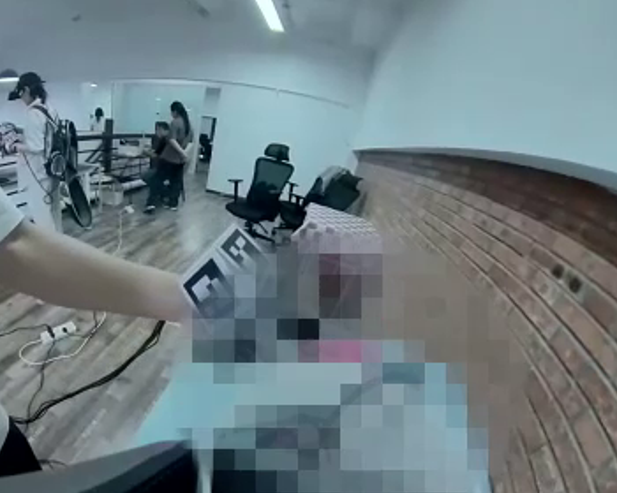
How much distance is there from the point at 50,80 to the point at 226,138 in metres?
3.742

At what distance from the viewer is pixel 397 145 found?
194.9 cm

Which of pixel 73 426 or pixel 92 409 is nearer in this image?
pixel 73 426

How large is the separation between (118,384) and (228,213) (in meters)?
3.208

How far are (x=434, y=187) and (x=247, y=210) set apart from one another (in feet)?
6.358

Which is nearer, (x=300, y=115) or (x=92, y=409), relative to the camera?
(x=92, y=409)

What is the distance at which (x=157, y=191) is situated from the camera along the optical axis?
3.263m

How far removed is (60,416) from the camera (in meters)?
0.679

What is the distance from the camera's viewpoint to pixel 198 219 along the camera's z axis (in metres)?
3.423

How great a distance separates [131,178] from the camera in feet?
12.121

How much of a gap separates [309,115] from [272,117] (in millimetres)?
587

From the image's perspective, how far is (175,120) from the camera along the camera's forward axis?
3003 millimetres

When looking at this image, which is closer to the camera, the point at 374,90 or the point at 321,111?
the point at 374,90

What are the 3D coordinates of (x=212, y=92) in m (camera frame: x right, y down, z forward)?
(-1.576, -2.973, 4.582)

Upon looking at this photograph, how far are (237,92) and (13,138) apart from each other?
12.130 feet

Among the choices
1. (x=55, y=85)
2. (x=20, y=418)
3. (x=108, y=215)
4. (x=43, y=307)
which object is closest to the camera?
(x=20, y=418)

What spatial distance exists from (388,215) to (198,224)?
7.531 feet

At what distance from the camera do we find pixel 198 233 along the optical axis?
300.7cm

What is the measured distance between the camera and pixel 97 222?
98.81 inches

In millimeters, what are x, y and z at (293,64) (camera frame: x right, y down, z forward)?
(-58, -2861, 4004)

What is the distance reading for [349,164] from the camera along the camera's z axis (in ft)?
14.570

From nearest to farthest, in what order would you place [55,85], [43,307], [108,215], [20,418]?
[20,418] → [43,307] → [108,215] → [55,85]

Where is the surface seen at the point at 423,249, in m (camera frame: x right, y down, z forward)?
(0.574, 0.001, 1.375)
